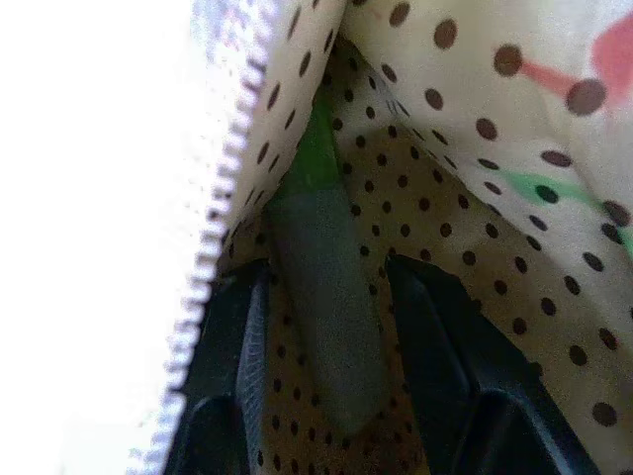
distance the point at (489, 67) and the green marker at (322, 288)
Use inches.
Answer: I get 2.5 in.
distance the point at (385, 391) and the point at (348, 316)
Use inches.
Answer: I get 1.0 in.
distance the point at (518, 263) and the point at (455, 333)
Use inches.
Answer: I get 1.4 in.
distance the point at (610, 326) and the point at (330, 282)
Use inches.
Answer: I get 2.4 in.
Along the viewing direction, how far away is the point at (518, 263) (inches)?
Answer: About 3.5 in.
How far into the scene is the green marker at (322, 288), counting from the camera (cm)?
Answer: Its depth is about 10.5 cm.
